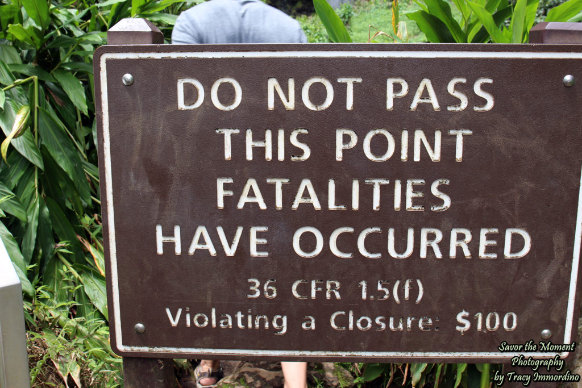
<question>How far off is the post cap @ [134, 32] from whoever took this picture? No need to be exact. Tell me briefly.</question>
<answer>It's 1147 mm away.</answer>
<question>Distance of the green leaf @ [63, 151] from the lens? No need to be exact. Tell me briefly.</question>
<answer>About 1945 mm.</answer>
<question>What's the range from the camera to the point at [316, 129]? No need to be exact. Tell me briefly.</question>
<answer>1133 mm, roughly.</answer>
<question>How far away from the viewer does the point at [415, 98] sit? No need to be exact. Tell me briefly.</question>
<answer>About 1125 mm.</answer>
